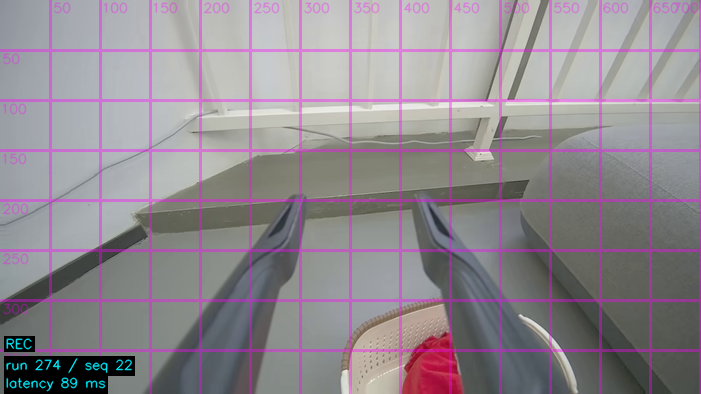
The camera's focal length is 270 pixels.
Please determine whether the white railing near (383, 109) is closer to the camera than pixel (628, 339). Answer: No.
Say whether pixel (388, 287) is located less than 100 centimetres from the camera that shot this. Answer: Yes.
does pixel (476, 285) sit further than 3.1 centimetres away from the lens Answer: Yes.
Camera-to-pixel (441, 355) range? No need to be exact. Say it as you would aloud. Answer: Forty-one centimetres.
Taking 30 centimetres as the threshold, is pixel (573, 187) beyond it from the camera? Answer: Yes.
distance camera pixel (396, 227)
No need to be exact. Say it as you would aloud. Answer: Seventy-three centimetres.
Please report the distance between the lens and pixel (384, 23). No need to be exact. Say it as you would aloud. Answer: Eighty centimetres.
